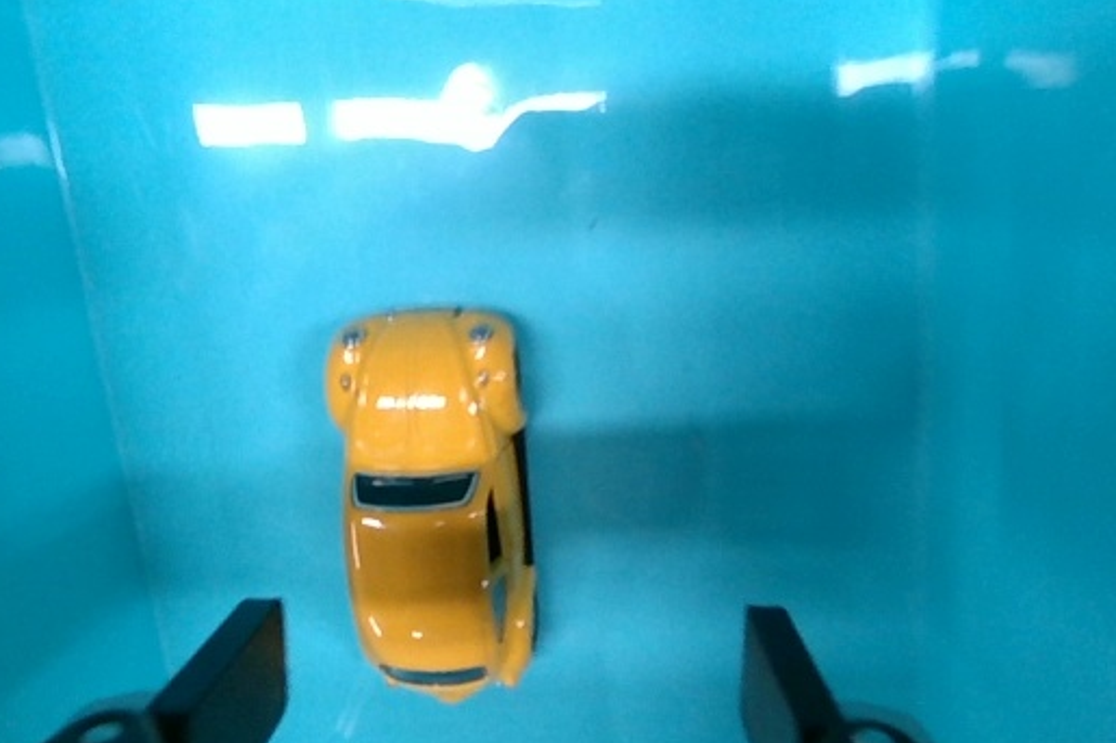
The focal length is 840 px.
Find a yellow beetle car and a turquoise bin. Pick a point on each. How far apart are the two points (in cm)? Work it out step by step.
Yellow beetle car: at (425, 499), depth ≈ 20.0 cm
Turquoise bin: at (1080, 248), depth ≈ 15.9 cm
Difference across the image ≈ 14.3 cm
Depth difference = 20.0 − 15.9 = 4.1 cm
Distance = √(difference across the image² + depth difference²) = √(14.3² + 4.1²) = 14.9 cm
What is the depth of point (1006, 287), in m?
0.183
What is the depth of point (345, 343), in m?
0.212
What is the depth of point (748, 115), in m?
0.207
